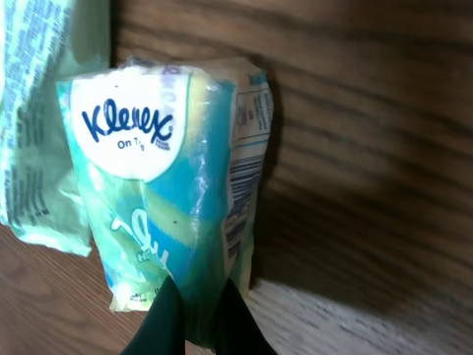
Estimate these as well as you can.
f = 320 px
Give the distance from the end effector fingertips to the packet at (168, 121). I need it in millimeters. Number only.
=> 53
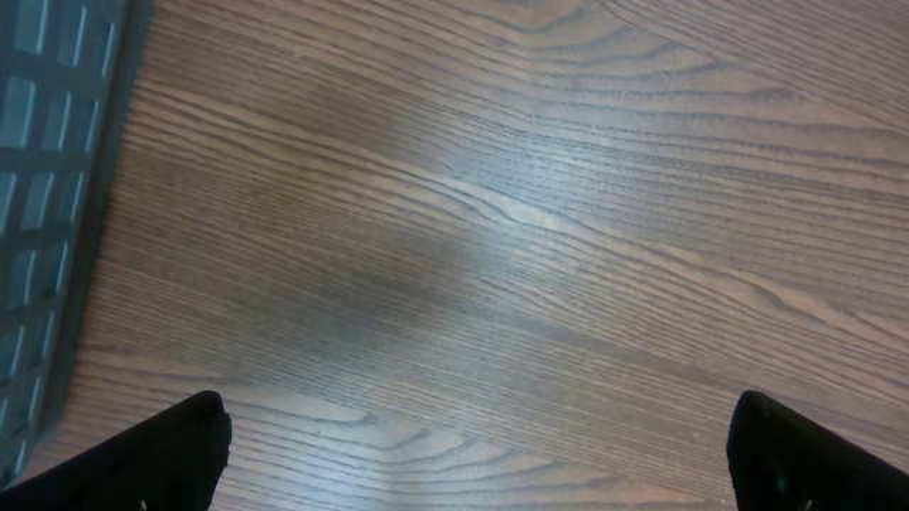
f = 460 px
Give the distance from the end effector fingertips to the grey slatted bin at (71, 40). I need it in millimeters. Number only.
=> 222
